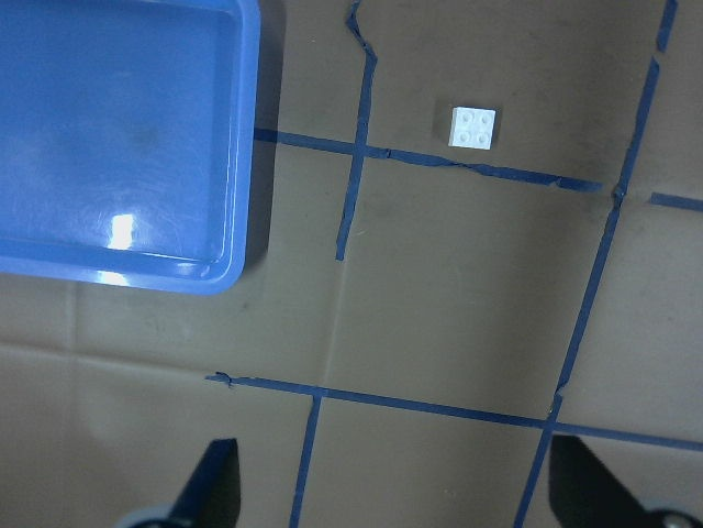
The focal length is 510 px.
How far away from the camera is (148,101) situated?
0.435 m

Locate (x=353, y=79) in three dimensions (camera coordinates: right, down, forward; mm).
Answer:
(-4, -153, 430)

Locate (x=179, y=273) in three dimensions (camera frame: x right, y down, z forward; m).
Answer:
(-0.159, 0.011, 0.453)

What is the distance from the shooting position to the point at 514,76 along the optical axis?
42.9cm

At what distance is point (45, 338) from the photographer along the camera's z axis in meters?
0.494

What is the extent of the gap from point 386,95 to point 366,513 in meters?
0.427

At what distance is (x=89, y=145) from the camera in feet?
1.460

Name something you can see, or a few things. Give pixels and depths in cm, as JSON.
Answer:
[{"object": "tray", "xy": [120, 143], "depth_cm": 44.4}]

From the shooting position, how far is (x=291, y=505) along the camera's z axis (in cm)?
54.2

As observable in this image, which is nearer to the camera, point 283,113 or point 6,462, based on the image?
point 283,113

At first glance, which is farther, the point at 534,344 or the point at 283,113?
the point at 534,344

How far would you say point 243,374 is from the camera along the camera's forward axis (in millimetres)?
502

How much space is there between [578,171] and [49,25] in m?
0.467

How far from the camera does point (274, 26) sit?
0.420 metres

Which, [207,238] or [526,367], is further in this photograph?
[526,367]

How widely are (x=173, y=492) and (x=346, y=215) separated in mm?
352

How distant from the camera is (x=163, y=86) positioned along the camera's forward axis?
1.417 ft

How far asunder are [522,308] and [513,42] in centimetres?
23.7
